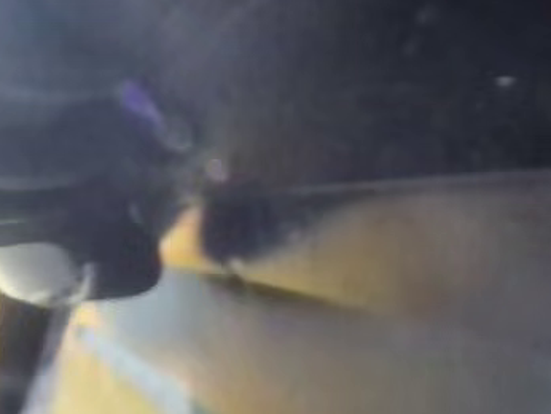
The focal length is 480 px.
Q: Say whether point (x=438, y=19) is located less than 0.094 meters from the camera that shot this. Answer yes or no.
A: yes
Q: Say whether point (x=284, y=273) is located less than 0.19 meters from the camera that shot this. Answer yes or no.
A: yes
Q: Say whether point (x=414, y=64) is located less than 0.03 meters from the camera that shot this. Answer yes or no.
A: no
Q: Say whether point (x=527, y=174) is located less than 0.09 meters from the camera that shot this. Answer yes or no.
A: yes
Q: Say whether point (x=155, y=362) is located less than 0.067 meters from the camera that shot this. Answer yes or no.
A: no
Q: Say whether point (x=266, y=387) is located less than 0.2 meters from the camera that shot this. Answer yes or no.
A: yes
